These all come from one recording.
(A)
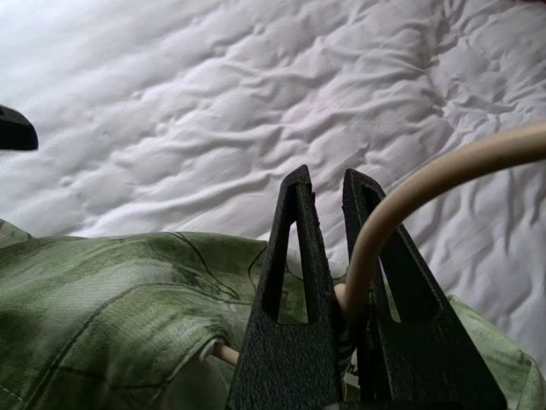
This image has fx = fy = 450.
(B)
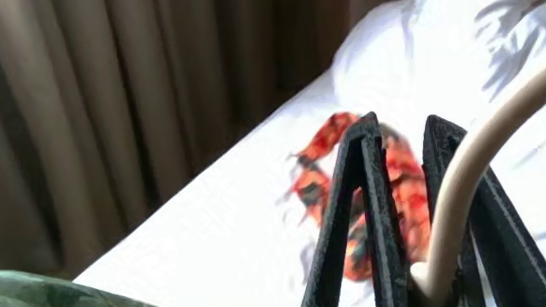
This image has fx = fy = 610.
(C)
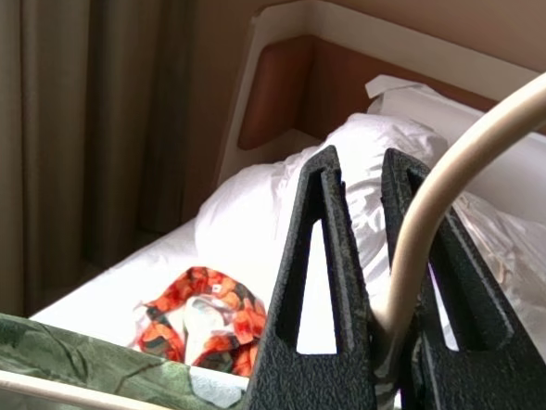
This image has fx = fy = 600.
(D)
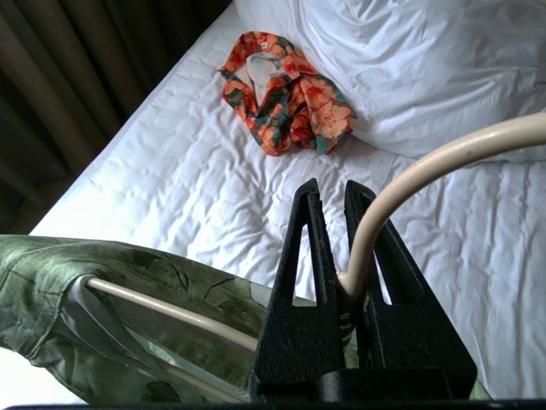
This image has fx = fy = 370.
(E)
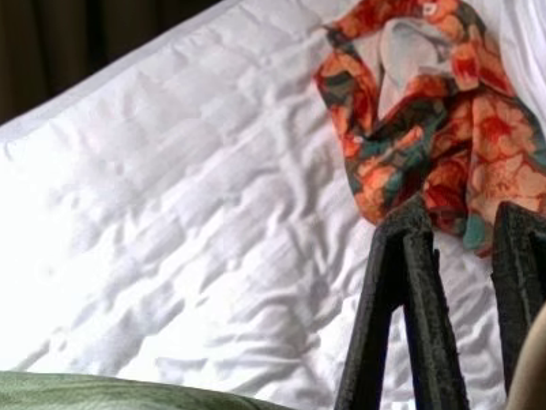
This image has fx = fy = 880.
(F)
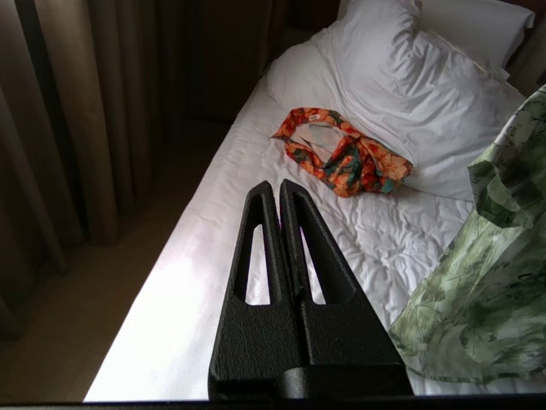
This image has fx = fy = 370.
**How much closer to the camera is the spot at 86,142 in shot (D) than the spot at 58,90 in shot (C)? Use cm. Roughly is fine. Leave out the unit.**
25

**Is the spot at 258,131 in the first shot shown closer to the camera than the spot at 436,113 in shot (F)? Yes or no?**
Yes.

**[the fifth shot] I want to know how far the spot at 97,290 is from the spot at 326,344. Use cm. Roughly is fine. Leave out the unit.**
25

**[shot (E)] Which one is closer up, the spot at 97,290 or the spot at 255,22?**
spot at 97,290

